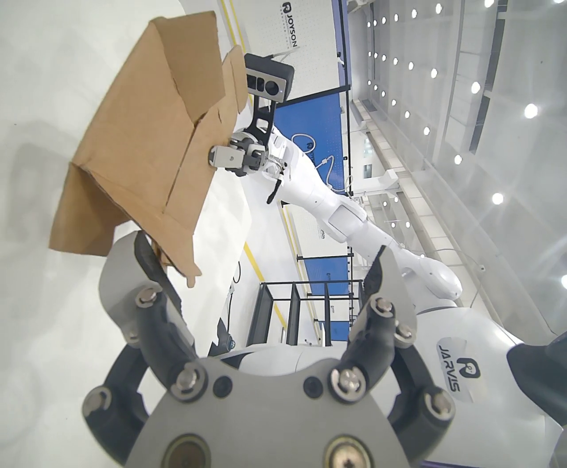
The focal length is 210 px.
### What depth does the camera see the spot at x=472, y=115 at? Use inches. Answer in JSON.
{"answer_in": 127.2}

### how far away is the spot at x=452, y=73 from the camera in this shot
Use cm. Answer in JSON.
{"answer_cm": 340.3}

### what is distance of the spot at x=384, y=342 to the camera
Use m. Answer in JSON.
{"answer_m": 0.070}

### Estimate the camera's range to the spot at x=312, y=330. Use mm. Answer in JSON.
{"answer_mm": 4320}

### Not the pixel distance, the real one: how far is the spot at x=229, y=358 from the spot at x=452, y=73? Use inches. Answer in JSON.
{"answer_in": 212.2}

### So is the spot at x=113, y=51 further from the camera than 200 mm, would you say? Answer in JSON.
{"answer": true}

